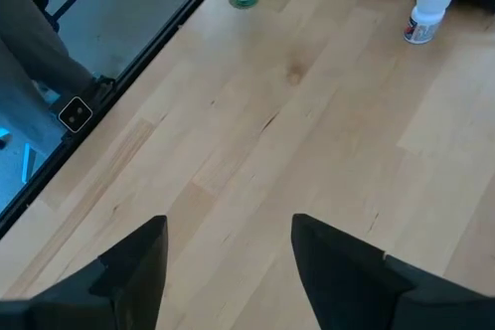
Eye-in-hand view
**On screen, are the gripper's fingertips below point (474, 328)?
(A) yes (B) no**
B

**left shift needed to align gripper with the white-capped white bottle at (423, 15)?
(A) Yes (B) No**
B

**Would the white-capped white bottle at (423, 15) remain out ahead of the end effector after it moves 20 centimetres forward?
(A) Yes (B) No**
A

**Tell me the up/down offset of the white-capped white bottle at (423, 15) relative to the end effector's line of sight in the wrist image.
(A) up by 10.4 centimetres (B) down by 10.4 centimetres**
A

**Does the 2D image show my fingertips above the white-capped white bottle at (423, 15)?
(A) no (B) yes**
A

